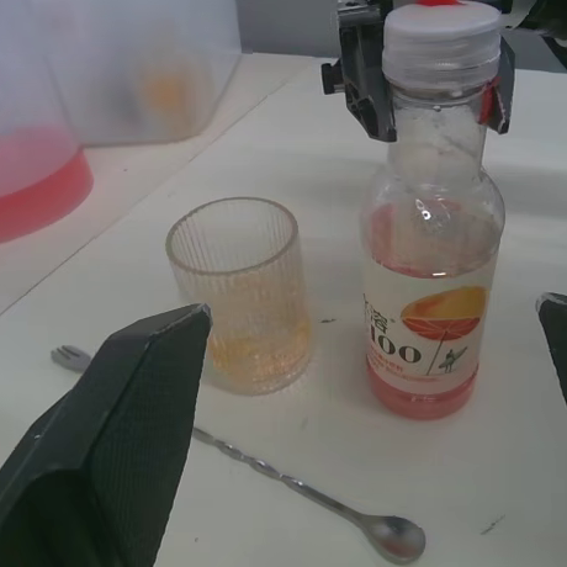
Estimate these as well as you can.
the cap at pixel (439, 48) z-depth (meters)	0.152
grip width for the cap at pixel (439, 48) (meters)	0.037
